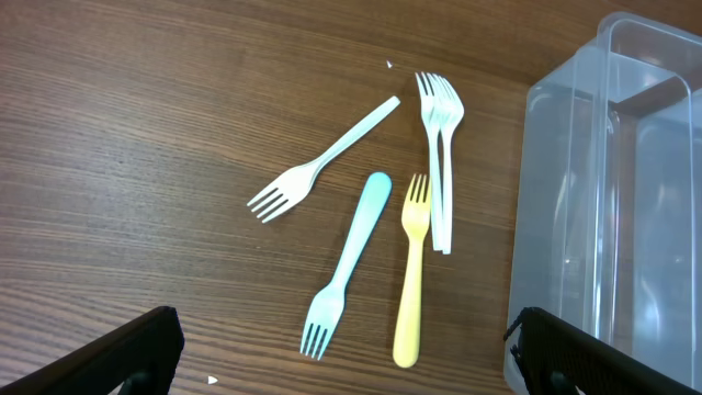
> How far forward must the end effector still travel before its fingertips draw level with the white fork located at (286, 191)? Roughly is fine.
19 cm
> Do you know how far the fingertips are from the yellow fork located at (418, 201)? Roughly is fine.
23 cm
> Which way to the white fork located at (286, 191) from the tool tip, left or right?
left
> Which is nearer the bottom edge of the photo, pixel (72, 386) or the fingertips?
pixel (72, 386)
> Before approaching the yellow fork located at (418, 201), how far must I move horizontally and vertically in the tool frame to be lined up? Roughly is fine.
right by 6 cm and down by 7 cm
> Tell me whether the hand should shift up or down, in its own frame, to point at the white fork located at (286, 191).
down
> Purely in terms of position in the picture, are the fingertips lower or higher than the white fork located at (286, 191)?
lower
